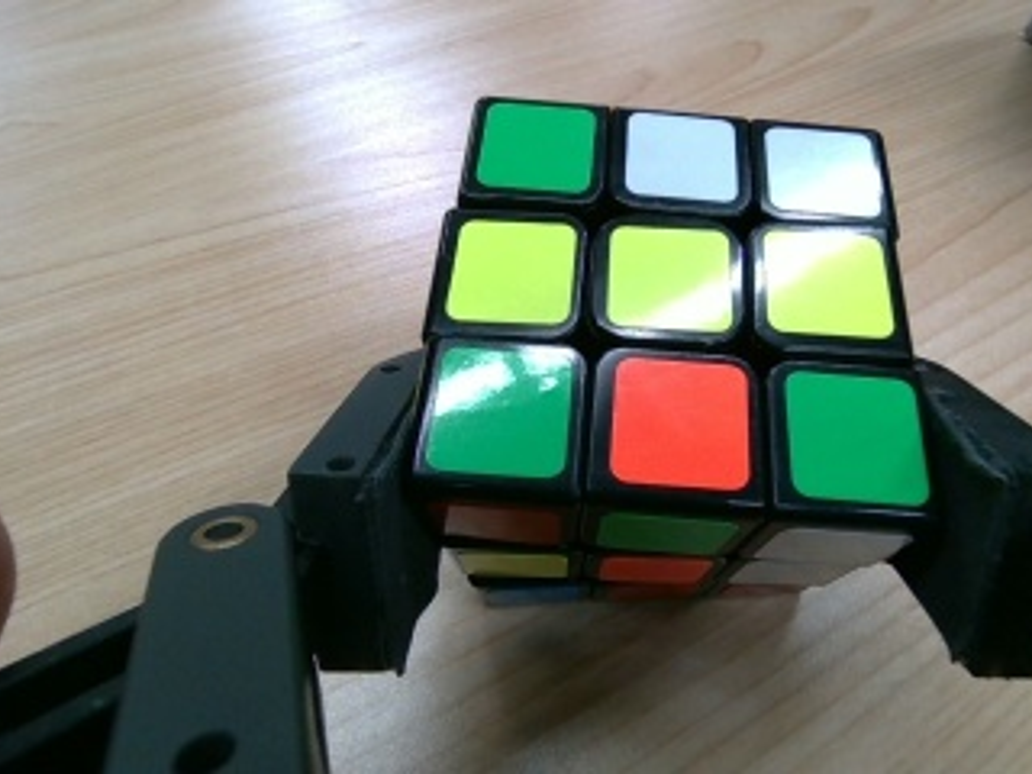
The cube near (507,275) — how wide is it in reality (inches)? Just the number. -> 0.6
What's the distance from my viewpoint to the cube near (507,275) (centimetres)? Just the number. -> 7.5
